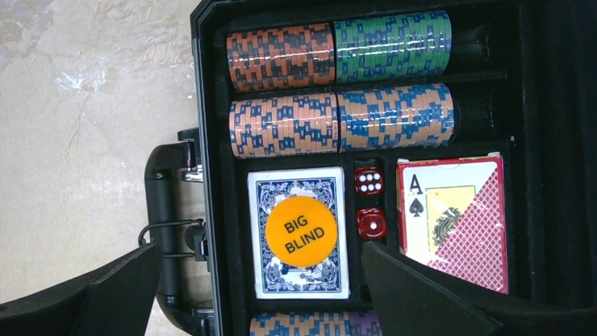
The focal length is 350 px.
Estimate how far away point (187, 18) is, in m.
0.273
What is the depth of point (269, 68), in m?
0.221
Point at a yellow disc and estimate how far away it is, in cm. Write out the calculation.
Position in the image: (300, 225)
Edge pixels: (265, 231), (336, 231)
Size in pixels = 336 - 265 = 71 px
Physical size ≈ 4.8 cm
Distance from the camera = focal length · physical size / size in pixels = 350 · 4.8 / 71 = 23.7 cm
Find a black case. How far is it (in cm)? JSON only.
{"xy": [523, 7], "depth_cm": 20.5}
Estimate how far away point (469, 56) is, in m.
0.239
